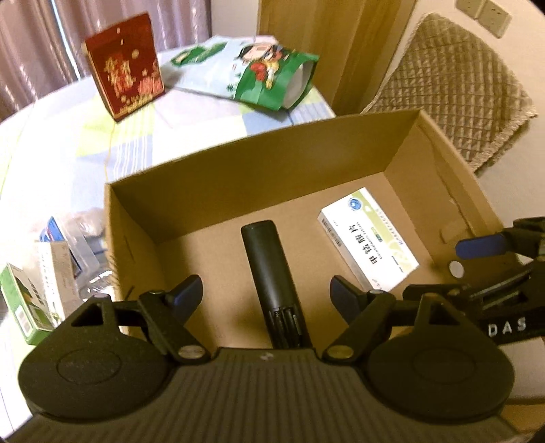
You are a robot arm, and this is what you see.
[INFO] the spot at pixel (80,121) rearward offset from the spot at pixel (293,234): 6.4 centimeters.
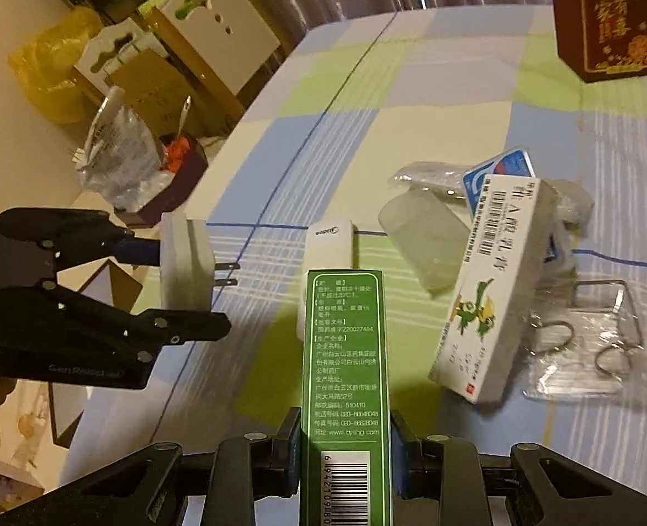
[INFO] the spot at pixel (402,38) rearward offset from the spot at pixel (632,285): 29.4 centimeters.
